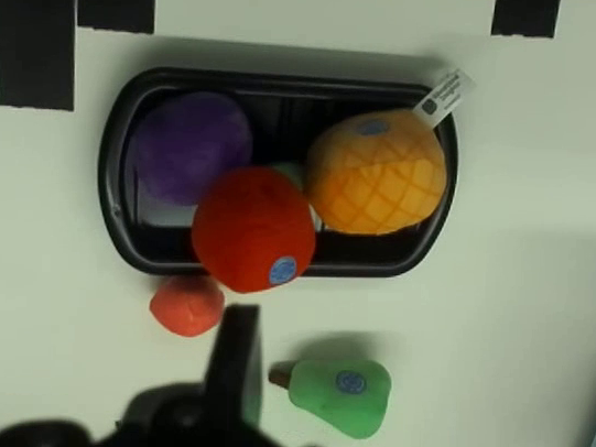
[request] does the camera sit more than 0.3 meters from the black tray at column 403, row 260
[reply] yes
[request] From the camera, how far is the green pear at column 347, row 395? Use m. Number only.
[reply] 0.639
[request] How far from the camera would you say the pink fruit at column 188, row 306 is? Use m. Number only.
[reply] 0.588
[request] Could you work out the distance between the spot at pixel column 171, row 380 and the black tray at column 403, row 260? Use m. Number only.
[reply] 0.215
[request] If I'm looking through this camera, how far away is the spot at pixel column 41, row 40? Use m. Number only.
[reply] 0.546
